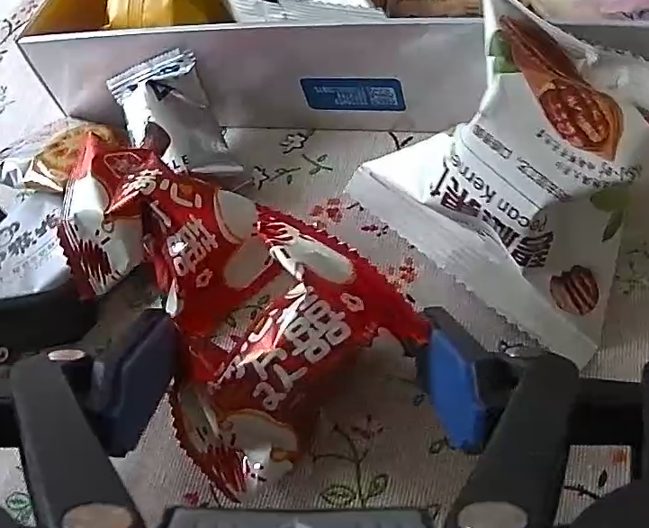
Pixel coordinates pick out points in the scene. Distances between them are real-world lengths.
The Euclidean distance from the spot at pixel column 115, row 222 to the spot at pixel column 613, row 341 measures 0.133 m.
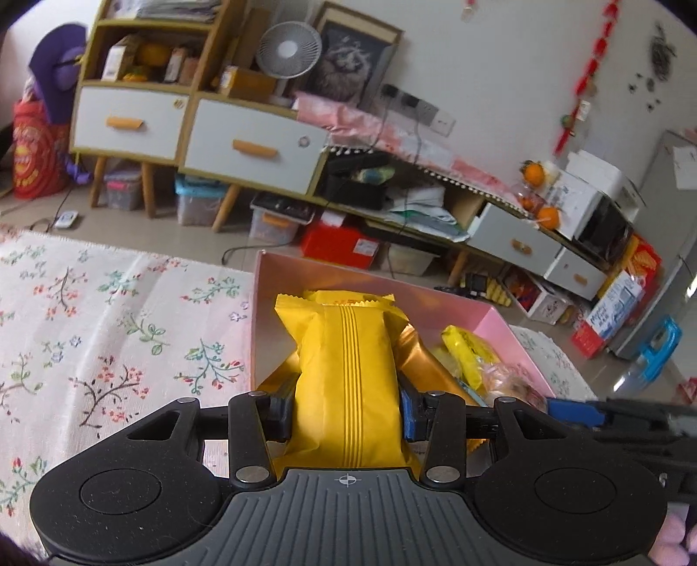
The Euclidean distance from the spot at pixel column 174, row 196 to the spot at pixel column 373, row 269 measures 0.707 m.
